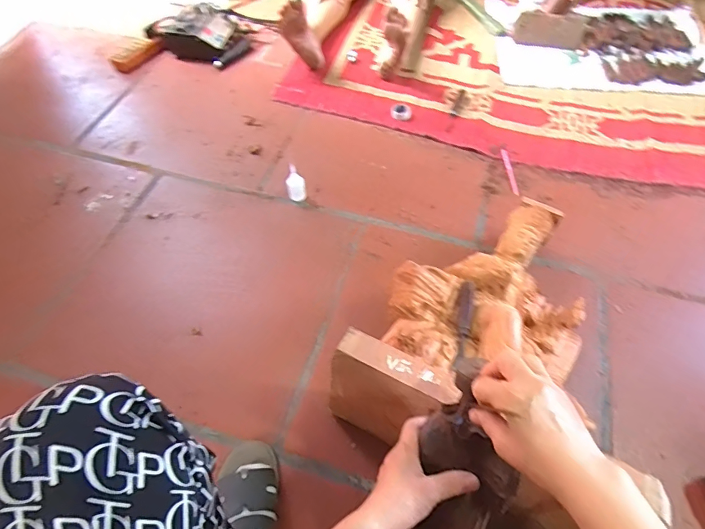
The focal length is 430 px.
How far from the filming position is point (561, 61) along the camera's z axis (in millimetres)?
1306

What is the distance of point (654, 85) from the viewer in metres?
1.238

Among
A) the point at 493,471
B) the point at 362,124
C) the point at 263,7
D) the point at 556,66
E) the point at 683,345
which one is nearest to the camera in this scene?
the point at 493,471

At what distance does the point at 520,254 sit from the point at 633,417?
13.13 inches

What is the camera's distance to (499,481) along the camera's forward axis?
0.432 m

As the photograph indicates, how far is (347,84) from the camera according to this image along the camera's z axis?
125.9cm

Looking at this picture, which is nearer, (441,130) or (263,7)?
(441,130)

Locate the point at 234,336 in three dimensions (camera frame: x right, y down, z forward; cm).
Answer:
(-24.3, 14.9, 88.7)

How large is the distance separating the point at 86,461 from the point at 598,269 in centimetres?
92.5

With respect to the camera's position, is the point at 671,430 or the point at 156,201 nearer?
the point at 671,430

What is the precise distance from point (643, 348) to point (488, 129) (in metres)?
0.649

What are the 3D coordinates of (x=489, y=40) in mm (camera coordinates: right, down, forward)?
(436, -714, 1366)

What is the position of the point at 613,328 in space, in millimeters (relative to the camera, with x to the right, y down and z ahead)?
(497, 122, 814)

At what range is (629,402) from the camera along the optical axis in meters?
0.744

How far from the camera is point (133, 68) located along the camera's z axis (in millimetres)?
1308

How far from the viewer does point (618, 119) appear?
115.8cm

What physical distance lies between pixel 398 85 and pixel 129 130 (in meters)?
0.752

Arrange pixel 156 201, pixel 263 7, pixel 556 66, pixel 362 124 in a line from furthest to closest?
1. pixel 263 7
2. pixel 556 66
3. pixel 362 124
4. pixel 156 201

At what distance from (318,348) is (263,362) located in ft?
0.478

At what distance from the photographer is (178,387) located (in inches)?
34.23

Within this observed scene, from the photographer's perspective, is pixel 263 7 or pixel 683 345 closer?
pixel 683 345

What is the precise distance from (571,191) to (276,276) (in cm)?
70.8

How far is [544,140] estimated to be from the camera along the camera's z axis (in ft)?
3.693
